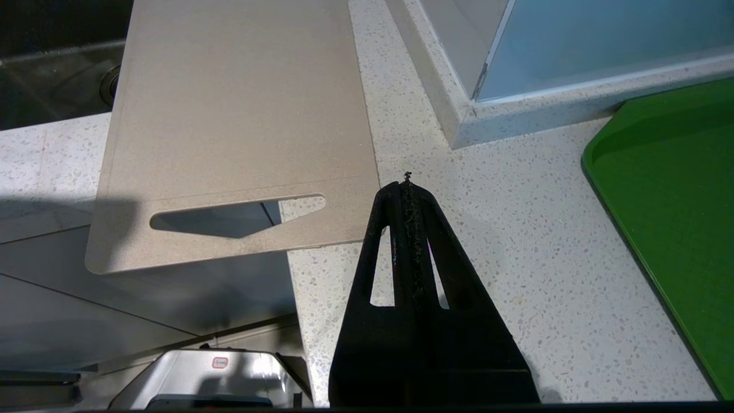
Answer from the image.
Query: Estimate the true distance between the green tray at 676,218 and the surface at 275,239.
Result: 35.3 cm
Query: does the green tray at 676,218 exceed 70 cm in distance from the camera
Answer yes or no.
Result: no
Query: need distance the surface at 652,83 to the surface at 613,159
Result: 7.8 cm
Query: What is the distance between the camera and the surface at 278,249?
Result: 30.5 cm
Query: How far apart are the surface at 278,249 and the surface at 708,353 in real space, point to point?
Result: 33.9 cm
Query: depth of the surface at 652,83
Result: 34.1 cm
Query: Say the depth of the surface at 613,159.
Result: 34.9 cm
